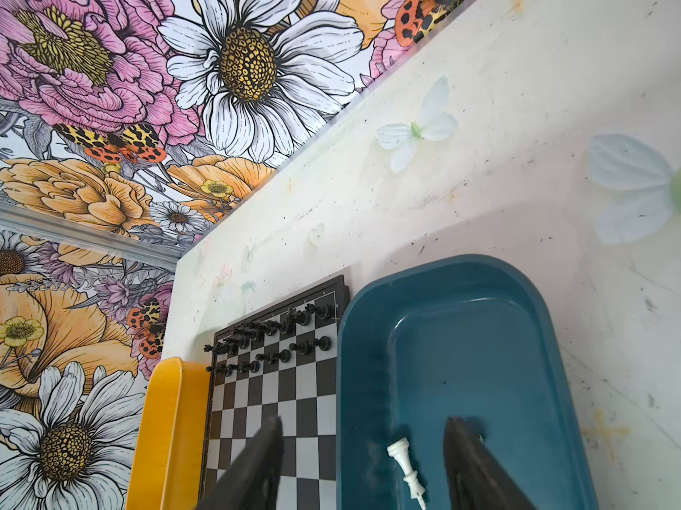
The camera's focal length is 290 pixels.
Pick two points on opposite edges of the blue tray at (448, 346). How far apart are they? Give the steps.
Actual size ≈ 16.4 cm
Edge pixels: (337, 382), (566, 382)
Size in the image = 566 − 337 = 229 px
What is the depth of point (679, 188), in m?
0.187
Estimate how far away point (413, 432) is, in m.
0.256
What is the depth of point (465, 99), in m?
0.314
